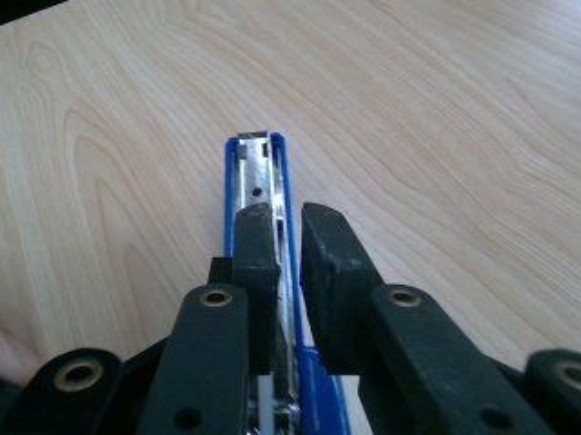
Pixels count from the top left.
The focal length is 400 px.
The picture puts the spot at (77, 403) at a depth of 4.9 cm.
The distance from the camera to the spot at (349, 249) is 7.9 cm.
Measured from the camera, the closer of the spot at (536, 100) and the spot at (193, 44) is the spot at (536, 100).
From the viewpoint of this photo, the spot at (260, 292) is 7.3 cm away.
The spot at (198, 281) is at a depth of 16.9 cm.
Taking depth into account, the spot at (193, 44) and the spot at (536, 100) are 21.3 cm apart.
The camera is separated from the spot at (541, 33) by 25.8 cm.
